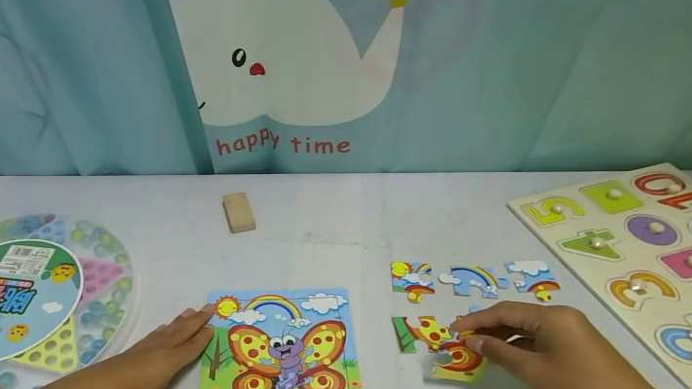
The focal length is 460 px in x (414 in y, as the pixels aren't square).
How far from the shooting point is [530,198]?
621 millimetres

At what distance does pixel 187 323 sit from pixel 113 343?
76 millimetres

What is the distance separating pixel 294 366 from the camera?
0.42 metres

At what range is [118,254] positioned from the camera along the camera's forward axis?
487 mm

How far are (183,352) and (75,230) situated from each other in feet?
0.81

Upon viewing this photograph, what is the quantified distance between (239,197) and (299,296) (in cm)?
17.4

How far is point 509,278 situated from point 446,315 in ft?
0.30

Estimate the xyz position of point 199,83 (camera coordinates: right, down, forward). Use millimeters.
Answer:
(-159, -135, 500)

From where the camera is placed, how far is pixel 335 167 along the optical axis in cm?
64.2

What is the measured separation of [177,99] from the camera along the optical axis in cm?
52.7

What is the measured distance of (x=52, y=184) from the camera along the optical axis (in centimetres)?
58.0

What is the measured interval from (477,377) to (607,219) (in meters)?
0.29

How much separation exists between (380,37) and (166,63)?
22.2 centimetres

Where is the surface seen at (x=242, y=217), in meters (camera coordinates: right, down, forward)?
(-0.124, 0.030, 0.546)

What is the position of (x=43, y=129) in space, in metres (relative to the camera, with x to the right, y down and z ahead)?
(-0.386, -0.098, 0.542)

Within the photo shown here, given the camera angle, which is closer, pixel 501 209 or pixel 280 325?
pixel 280 325

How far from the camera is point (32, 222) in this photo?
50.9cm

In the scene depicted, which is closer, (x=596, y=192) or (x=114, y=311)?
(x=114, y=311)

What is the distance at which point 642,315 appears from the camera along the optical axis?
19.81 inches

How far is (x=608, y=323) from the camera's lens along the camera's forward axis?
1.624ft

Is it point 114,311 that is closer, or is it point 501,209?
point 114,311
